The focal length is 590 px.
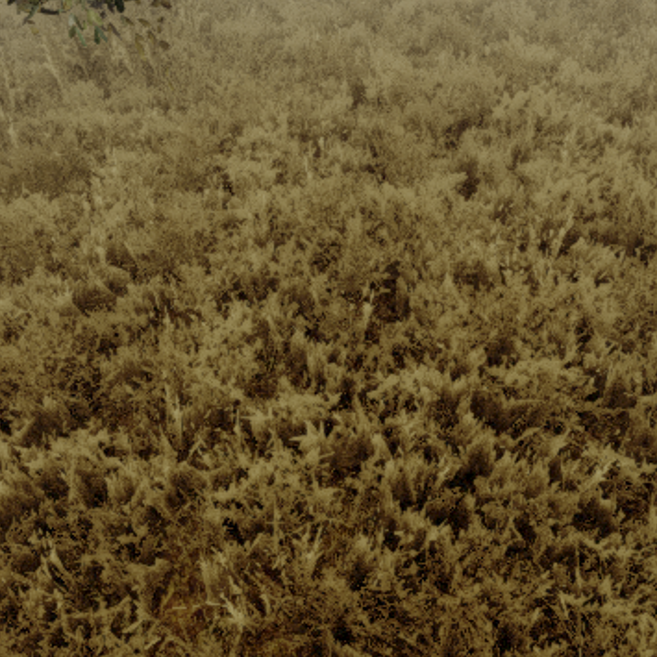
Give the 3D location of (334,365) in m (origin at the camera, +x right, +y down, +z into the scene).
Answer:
(0.03, 0.22, 3.74)

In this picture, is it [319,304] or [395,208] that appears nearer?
[319,304]

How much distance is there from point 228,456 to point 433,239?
85.8 inches

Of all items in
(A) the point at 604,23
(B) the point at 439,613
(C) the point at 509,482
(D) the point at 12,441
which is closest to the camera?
(B) the point at 439,613

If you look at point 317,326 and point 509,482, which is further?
point 317,326

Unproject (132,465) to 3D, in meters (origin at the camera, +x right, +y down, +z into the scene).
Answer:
(-1.05, 0.72, 3.18)

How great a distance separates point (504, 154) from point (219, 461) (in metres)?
3.82

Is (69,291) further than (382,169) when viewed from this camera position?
No

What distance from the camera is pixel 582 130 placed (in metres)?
5.66

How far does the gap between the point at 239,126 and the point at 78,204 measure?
177 cm

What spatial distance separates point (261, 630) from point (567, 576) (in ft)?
4.75

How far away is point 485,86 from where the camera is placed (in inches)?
230

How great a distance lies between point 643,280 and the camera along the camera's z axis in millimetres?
3841

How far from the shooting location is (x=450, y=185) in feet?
16.3

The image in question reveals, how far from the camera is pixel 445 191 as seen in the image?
482 cm

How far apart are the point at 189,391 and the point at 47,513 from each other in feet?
3.30

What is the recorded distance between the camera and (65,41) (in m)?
8.08

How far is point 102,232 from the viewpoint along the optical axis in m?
4.50

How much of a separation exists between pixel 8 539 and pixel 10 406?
785 millimetres

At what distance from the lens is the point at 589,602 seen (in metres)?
2.77

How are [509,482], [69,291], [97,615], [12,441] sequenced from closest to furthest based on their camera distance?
[97,615] → [509,482] → [12,441] → [69,291]

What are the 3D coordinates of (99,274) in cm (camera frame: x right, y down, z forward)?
(-178, -43, 453)

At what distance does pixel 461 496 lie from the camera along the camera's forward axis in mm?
3398
